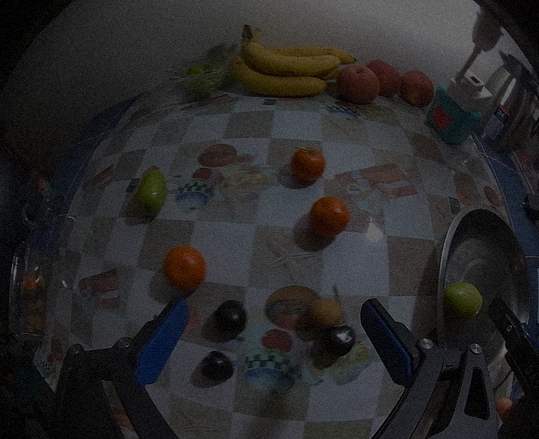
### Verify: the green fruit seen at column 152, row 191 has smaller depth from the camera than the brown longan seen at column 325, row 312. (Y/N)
N

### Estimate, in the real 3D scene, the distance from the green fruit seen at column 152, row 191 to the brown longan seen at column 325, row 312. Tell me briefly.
I'd say 21.1 centimetres.

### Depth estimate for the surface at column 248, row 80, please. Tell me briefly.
Somewhere near 27.0 centimetres.

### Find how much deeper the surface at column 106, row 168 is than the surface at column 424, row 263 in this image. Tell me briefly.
Approximately 9.4 centimetres.

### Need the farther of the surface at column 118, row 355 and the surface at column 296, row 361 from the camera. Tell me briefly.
I think the surface at column 296, row 361.

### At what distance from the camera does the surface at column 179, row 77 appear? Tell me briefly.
Depth: 33.0 centimetres.

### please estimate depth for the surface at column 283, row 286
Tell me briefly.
Roughly 18.0 centimetres from the viewpoint.

